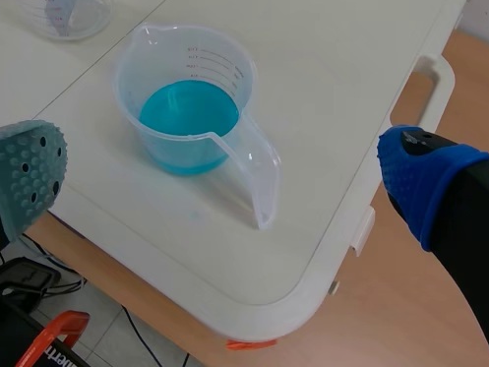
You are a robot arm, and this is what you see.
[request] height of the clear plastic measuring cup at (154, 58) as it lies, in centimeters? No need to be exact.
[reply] It's 9 cm tall.
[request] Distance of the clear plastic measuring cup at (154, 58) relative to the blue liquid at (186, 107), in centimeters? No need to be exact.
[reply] The distance is about 5 cm.
